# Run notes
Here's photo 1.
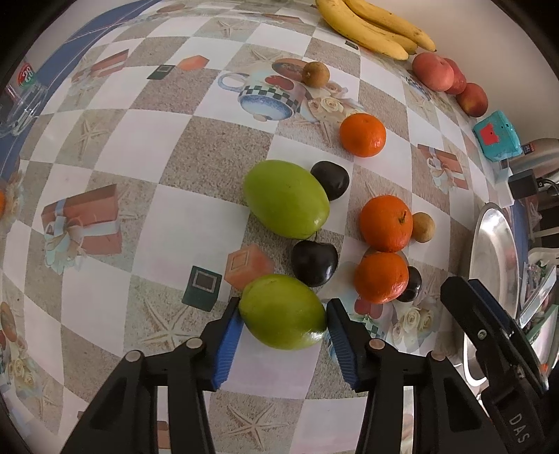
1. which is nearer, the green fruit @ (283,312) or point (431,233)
the green fruit @ (283,312)
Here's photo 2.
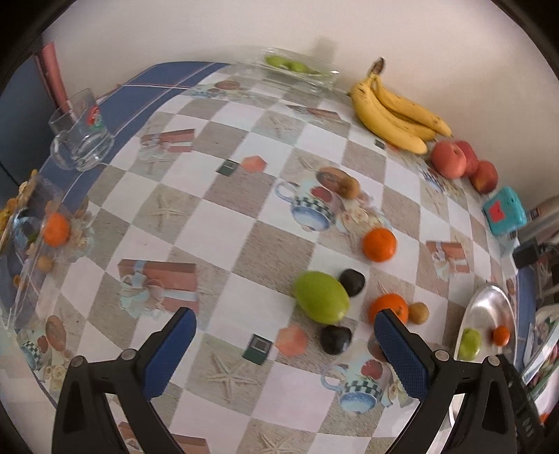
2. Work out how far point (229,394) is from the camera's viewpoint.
0.153 m
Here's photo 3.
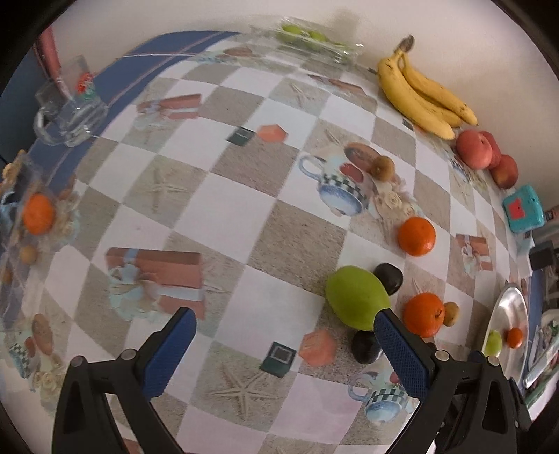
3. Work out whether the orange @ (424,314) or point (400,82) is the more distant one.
point (400,82)
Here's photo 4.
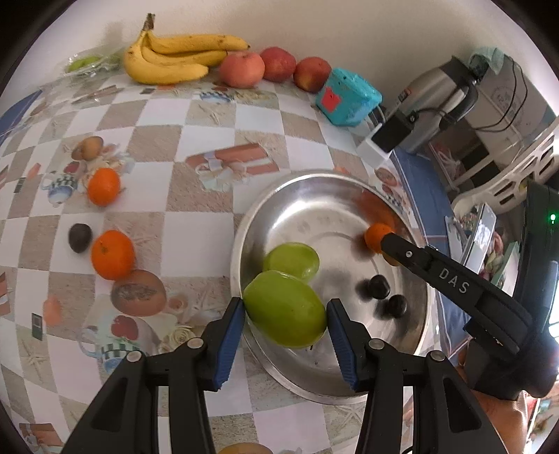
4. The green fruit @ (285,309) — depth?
0.104 m
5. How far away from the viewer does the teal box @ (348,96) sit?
0.261 m
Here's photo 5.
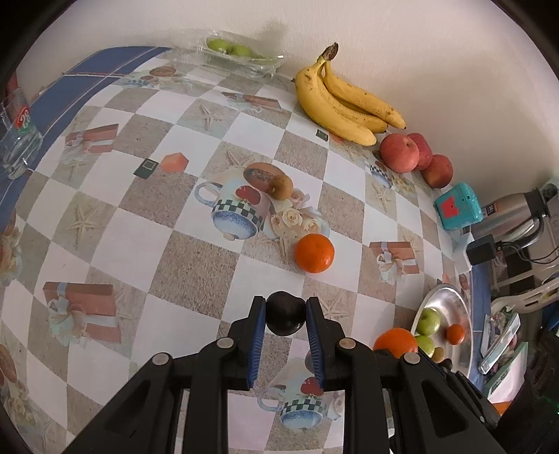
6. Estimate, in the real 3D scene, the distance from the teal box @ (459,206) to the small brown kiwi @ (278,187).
0.362 m
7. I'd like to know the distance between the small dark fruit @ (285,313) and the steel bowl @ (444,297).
0.293 m
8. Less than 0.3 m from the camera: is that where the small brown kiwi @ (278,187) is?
yes
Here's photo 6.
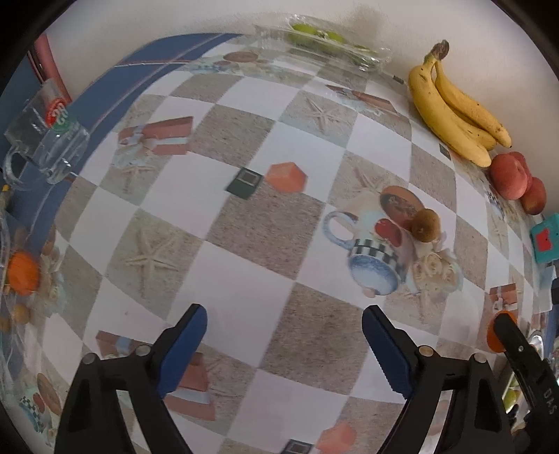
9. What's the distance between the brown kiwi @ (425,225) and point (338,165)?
0.085 m
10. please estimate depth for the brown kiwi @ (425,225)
0.137 m
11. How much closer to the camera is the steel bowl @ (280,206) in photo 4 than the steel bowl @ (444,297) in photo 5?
0.060 m
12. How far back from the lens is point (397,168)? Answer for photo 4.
0.342 m
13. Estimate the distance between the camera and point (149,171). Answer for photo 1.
0.120 m
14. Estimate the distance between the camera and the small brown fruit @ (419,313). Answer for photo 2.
0.185 m
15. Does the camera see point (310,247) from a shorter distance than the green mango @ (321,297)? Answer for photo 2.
no
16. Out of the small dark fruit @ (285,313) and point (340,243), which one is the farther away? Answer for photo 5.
point (340,243)
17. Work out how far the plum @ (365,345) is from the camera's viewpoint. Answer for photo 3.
0.136 m
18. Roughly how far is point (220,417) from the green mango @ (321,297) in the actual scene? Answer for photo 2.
0.146 m
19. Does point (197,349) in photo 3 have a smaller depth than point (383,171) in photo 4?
yes
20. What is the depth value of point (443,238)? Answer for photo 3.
0.195 m
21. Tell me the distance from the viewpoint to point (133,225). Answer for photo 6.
0.135 m
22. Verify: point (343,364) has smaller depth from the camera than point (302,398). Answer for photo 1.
yes
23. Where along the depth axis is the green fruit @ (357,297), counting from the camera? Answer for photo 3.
0.130 m
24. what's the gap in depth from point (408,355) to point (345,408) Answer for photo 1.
0.060 m
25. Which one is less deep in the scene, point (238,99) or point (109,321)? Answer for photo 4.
point (109,321)
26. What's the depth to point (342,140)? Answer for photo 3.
0.208 m
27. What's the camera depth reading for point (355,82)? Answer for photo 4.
0.246 m
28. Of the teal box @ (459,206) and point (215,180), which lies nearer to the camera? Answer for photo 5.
point (215,180)
